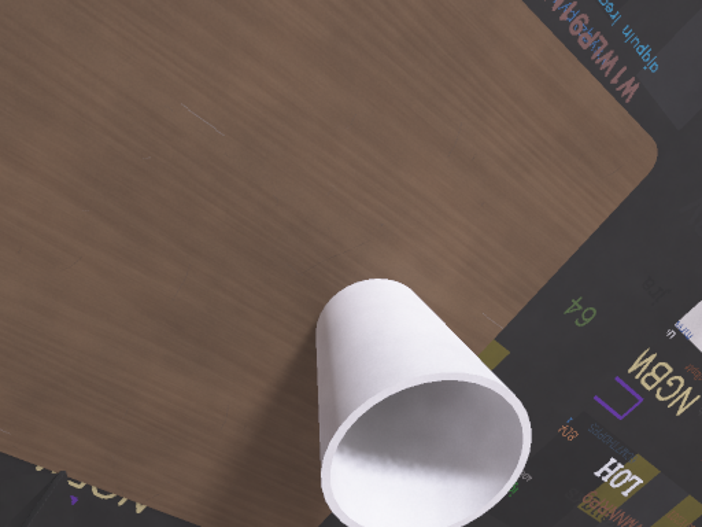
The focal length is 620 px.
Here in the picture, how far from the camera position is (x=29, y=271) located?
234 millimetres

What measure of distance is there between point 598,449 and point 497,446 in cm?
15.1

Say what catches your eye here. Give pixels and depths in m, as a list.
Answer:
- cup [416, 430]: 0.255 m

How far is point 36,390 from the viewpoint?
0.843 feet

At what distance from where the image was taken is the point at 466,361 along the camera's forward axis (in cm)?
20.0

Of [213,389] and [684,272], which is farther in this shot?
[684,272]

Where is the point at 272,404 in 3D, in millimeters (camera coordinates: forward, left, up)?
(284, 36, -65)

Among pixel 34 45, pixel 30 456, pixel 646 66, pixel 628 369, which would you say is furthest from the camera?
pixel 628 369

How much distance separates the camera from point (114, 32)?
205 millimetres

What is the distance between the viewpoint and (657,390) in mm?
333

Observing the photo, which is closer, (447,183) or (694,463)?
(447,183)

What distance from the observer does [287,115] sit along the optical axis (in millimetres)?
228

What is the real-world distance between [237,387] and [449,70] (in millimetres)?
161

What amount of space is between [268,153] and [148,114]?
0.044 m

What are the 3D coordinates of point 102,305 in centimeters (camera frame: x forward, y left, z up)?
(24.6, 9.9, -1.7)

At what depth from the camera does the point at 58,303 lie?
242 mm

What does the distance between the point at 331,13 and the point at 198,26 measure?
46 millimetres

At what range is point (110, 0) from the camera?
7.89 inches
